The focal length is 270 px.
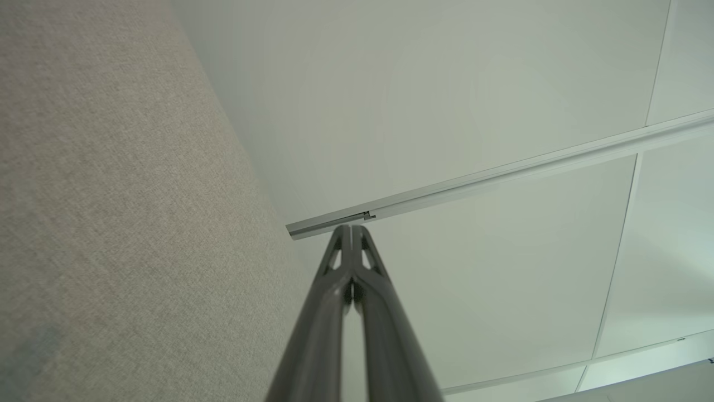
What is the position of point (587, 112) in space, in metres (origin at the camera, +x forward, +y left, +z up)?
(0.586, -0.511, 0.182)

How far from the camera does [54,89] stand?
0.464 feet

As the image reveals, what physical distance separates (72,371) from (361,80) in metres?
0.561

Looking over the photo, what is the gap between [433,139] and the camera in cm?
62.0

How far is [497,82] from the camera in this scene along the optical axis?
560 mm

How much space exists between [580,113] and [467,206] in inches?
12.65

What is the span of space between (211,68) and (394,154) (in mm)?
428

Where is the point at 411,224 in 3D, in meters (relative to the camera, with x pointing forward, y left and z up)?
(0.729, -0.148, -0.080)

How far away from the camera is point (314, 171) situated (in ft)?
2.161

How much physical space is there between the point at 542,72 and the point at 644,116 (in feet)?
0.930

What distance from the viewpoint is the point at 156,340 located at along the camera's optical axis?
6.48 inches

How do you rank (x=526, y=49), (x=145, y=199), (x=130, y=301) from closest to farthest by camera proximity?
(x=130, y=301) < (x=145, y=199) < (x=526, y=49)

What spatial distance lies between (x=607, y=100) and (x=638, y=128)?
0.116 meters

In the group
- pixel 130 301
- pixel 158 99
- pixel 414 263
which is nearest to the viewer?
pixel 130 301

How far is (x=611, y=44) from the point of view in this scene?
0.522 meters

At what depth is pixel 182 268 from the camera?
0.642 feet

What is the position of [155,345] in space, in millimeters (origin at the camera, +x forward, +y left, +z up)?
(163, 122, -93)

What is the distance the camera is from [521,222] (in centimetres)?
72.8

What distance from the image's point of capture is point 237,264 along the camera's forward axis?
0.856ft

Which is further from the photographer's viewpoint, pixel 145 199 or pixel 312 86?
pixel 312 86

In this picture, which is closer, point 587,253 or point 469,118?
point 469,118

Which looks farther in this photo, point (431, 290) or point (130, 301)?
point (431, 290)

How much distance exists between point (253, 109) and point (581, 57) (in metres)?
0.688
